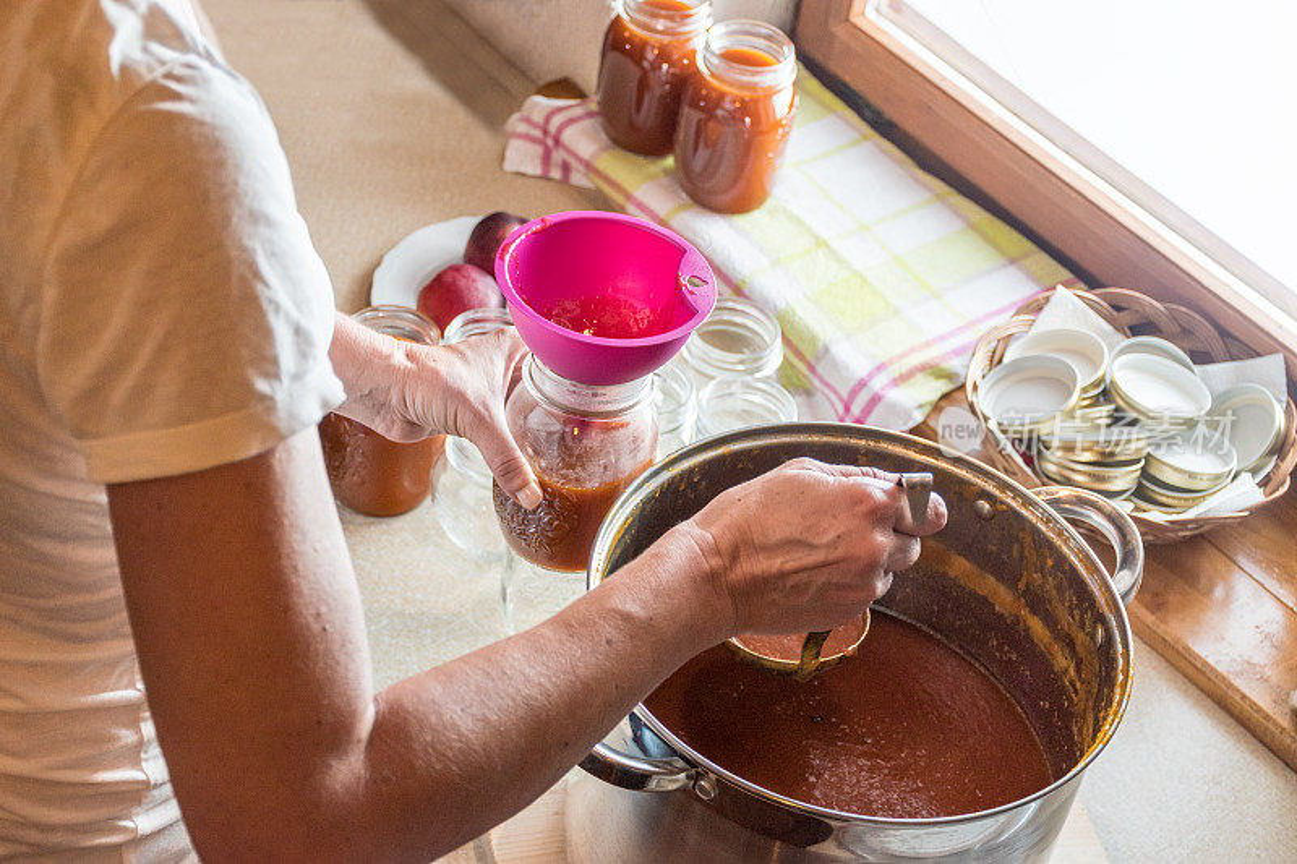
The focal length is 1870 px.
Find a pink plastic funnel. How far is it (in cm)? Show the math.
Location: (607, 286)
Opposite edges: (496, 274), (710, 312)
Size in pixels = sqrt((710 - 496)^2 + (312 - 274)^2) = 217 px
Real size: about 13.4 cm
Distance = focal length * real size / size in pixels = 1870 * 13.4 / 217 = 115.5 cm
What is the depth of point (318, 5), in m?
1.86
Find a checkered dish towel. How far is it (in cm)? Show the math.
Location: (826, 250)
Opposite edges: (519, 114), (991, 323)
Size in pixels = sqrt((991 - 519)^2 + (323 - 114)^2) = 516 px
Real size: about 42.2 cm
Distance = focal length * real size / size in pixels = 1870 * 42.2 / 516 = 152.9 cm
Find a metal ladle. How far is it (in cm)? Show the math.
Location: (819, 637)
Opposite edges: (782, 673), (931, 475)
Size in pixels = sqrt((931 - 782)^2 + (673 - 475)^2) = 248 px
Real size: about 14.0 cm
Distance = focal length * real size / size in pixels = 1870 * 14.0 / 248 = 105.6 cm
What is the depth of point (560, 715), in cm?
92.0
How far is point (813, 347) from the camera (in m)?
1.45
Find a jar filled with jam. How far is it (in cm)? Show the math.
Location: (573, 461)
Opposite edges: (540, 564), (597, 386)
Size in pixels = sqrt((597 - 540)^2 + (564 - 386)^2) = 187 px
Real size: about 11.4 cm
Distance = focal length * real size / size in pixels = 1870 * 11.4 / 187 = 114.0 cm
